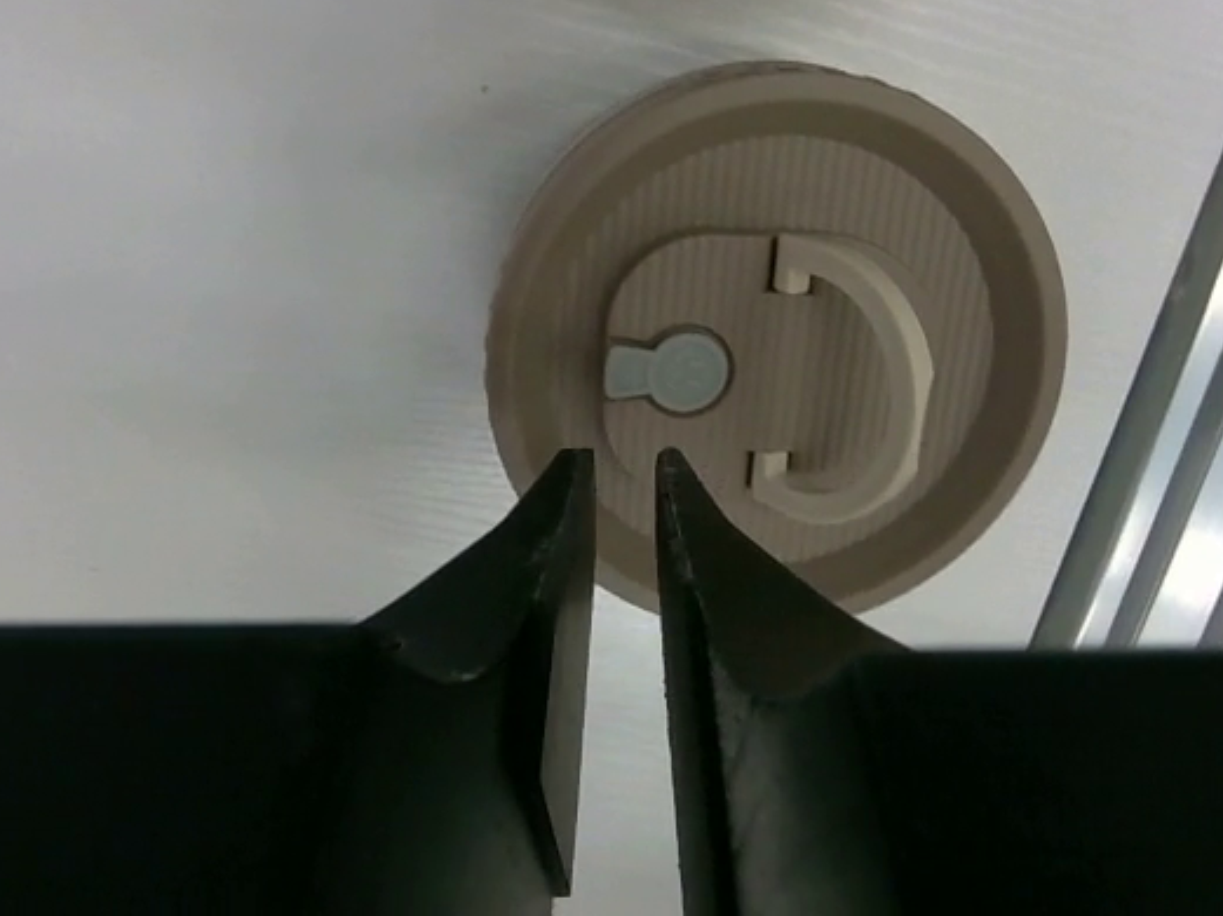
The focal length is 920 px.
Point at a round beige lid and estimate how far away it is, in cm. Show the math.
Pixel: (780, 275)
Edges: (489, 335), (1064, 335)
Size in the image = 1064 - 489 = 575 px
True size: about 11.2 cm
Distance from the camera = focal length * true size / size in the image = 920 * 11.2 / 575 = 17.9 cm
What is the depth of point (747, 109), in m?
0.16
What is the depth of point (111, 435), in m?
0.24
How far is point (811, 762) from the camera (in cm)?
3.9
